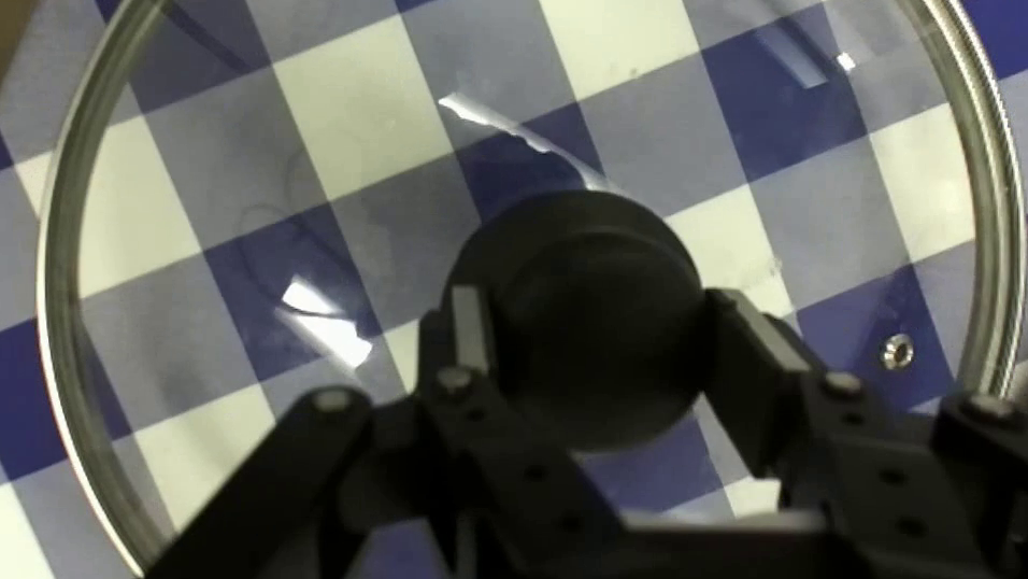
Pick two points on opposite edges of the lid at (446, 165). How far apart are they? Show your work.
Physical size ≈ 23.7 cm
Edges: (42, 249), (982, 56)
Apparent size = √((982 − 42)² + (249 − 56)²) = 960 px
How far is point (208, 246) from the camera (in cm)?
23.9
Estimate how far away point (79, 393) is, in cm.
20.1
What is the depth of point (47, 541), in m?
0.247
